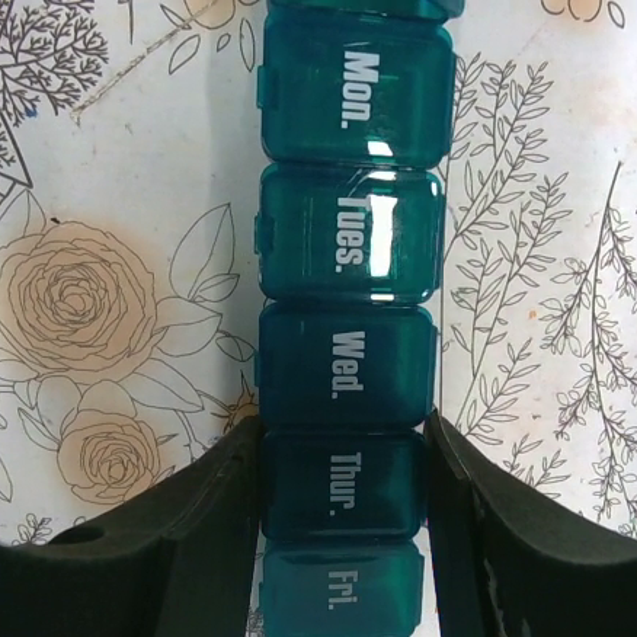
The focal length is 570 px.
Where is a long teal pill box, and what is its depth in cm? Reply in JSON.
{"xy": [326, 595], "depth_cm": 13.7}
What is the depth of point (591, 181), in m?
0.151
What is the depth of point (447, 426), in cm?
13.5
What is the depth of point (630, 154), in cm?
15.1
